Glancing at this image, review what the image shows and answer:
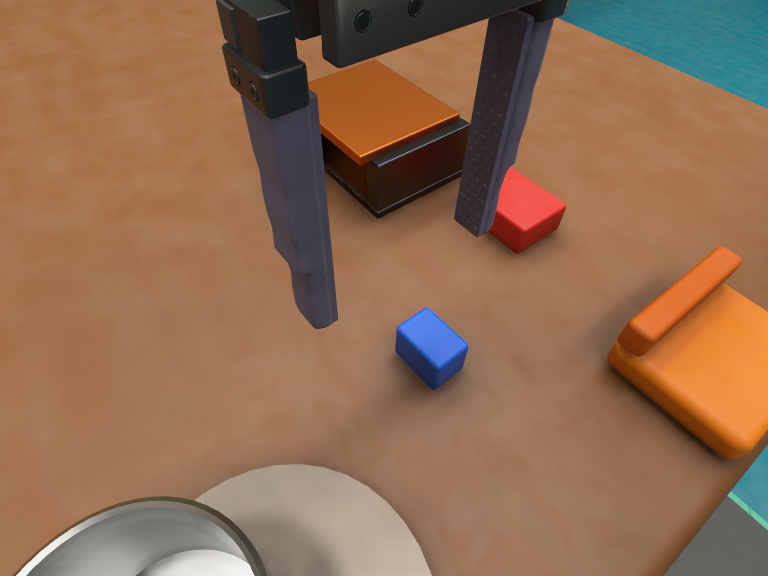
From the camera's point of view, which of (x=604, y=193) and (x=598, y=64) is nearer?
(x=604, y=193)

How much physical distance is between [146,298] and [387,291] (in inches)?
6.94

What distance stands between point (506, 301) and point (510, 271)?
0.031m

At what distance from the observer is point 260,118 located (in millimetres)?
125

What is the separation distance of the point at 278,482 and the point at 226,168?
30.4 centimetres

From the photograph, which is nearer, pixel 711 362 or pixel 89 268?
pixel 711 362

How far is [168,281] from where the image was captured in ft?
1.188

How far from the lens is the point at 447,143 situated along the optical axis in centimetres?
40.2

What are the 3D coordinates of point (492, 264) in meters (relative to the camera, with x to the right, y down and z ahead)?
(0.086, -0.019, 0.380)

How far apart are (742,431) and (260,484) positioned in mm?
267

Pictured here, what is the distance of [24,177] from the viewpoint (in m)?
0.436

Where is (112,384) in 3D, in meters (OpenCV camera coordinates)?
(-0.173, 0.062, 0.307)

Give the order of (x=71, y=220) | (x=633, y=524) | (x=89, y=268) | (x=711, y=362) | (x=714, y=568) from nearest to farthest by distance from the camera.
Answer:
1. (x=633, y=524)
2. (x=711, y=362)
3. (x=89, y=268)
4. (x=71, y=220)
5. (x=714, y=568)

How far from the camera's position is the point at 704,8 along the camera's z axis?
282.7cm

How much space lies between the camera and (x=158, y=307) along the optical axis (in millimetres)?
347

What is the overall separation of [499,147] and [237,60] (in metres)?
0.113

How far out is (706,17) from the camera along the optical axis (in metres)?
2.744

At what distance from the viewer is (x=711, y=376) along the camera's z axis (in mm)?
291

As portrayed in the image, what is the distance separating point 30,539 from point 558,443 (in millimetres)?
293

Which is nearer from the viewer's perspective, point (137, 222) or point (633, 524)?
point (633, 524)

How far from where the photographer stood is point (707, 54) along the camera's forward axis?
8.031 ft

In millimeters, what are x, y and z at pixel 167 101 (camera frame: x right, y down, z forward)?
(-235, -203, 523)

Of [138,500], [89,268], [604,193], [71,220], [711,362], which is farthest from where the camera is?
[604,193]
